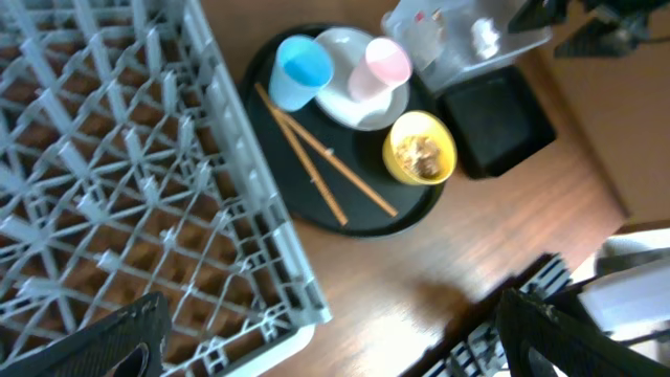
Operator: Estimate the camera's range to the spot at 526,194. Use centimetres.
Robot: Roughly 67.5 centimetres from the viewpoint.
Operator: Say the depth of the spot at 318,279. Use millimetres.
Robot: Approximately 451 millimetres.
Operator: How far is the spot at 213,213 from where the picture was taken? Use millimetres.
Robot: The camera is 419 millimetres from the spot at 213,213.
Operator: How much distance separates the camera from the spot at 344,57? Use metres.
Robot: Somewhere near 0.571 metres.
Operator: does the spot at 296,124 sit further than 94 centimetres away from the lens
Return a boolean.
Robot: False
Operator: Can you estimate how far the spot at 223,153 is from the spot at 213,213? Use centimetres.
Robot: About 8.1 centimetres.
